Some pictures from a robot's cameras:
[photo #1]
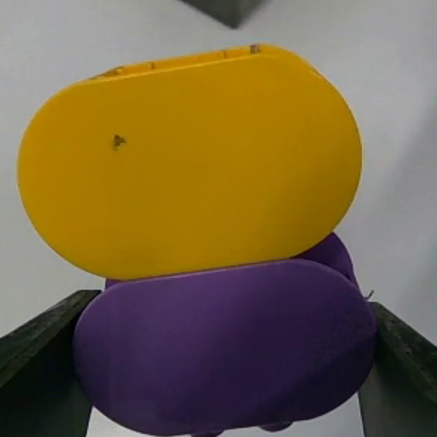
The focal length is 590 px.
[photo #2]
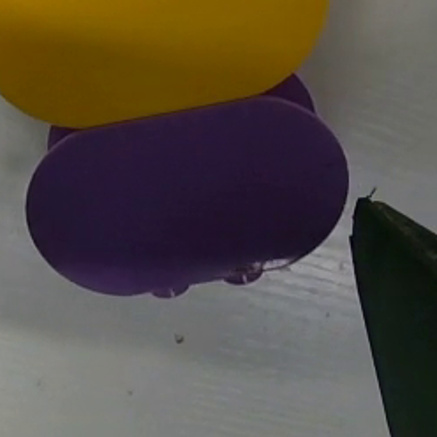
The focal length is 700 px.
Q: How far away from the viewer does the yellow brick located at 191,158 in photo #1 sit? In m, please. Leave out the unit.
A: 0.108
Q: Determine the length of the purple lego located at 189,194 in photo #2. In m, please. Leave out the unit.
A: 0.064
